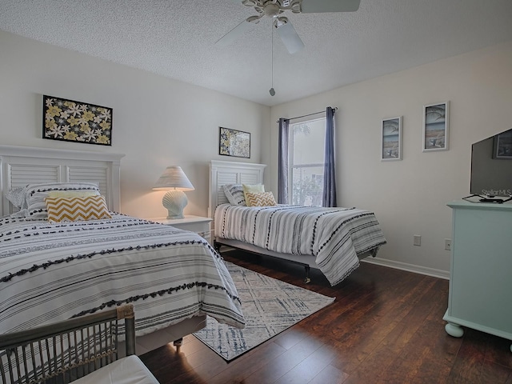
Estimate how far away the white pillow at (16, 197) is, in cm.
248.2
